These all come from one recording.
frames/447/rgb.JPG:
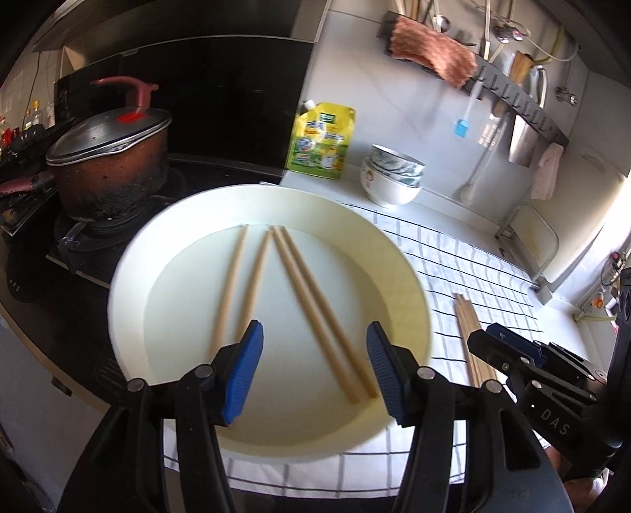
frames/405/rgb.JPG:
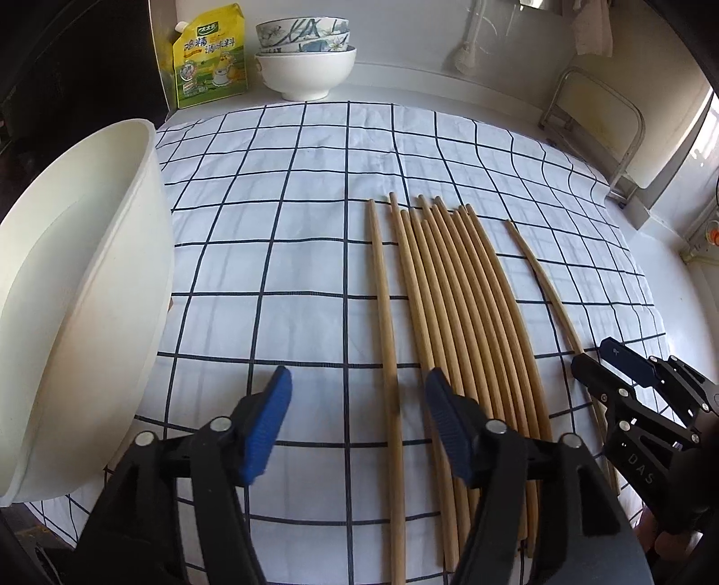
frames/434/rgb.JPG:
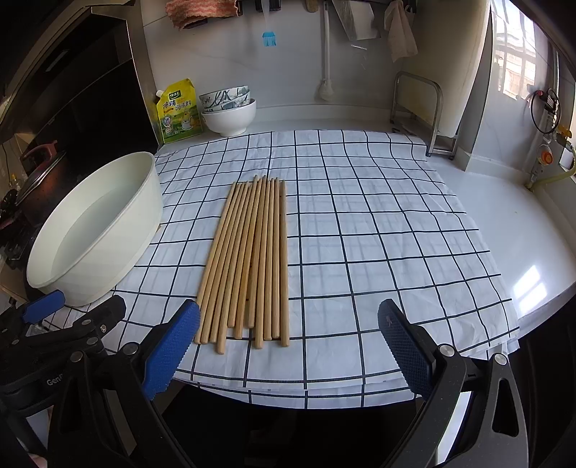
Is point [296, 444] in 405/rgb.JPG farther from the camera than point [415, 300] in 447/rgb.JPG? no
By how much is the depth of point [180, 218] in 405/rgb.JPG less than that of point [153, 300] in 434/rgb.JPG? 3.2 cm
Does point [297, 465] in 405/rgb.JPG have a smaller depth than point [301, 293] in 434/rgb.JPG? yes
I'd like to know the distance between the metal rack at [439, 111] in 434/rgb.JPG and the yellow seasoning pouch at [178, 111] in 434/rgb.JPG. 63.4 cm
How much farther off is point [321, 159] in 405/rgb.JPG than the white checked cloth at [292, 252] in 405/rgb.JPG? 5.1 cm
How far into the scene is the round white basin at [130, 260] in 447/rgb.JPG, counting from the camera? 16.7 cm
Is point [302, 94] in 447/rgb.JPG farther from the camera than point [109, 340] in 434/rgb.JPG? yes
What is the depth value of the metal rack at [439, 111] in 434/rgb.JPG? 29.8 cm
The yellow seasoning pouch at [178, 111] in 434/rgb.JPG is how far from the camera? 47.6 cm
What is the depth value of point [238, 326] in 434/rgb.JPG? 18.2 cm
